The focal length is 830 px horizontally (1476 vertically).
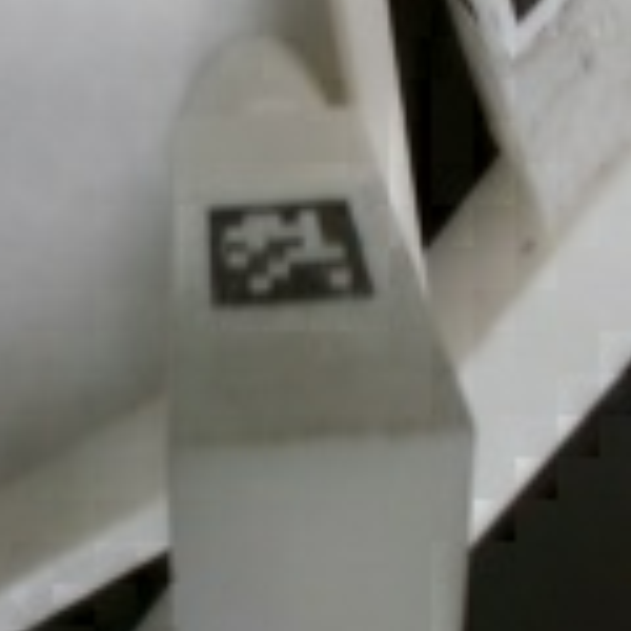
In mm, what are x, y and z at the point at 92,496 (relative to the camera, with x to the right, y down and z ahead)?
(-47, 21, 169)

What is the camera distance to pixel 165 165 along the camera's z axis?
0.548 ft

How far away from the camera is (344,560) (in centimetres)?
8.8

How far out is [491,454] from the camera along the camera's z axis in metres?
0.162

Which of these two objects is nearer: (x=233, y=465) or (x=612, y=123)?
(x=233, y=465)

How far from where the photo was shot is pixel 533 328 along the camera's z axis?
157 millimetres

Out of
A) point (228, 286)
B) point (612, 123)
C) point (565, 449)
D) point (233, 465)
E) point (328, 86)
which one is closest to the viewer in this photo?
point (233, 465)

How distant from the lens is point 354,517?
87mm

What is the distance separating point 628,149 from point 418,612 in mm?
83

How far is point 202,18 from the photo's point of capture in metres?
0.161

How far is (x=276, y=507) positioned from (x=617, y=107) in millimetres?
88

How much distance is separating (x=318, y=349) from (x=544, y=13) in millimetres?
67

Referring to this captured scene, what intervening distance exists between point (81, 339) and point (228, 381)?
0.090 m

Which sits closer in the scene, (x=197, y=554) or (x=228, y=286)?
(x=197, y=554)

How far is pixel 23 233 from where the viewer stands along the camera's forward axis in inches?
6.51

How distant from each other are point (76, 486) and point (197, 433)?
97 millimetres

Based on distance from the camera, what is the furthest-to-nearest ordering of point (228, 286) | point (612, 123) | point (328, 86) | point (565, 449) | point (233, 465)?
point (565, 449), point (328, 86), point (612, 123), point (228, 286), point (233, 465)

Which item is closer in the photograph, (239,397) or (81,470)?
(239,397)

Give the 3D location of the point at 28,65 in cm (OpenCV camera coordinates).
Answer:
(-5.5, -2.7, 15.8)

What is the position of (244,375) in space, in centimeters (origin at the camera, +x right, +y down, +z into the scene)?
(-0.8, 0.4, 9.3)

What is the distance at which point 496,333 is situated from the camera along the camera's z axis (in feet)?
0.514

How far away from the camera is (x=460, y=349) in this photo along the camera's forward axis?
15.9 cm
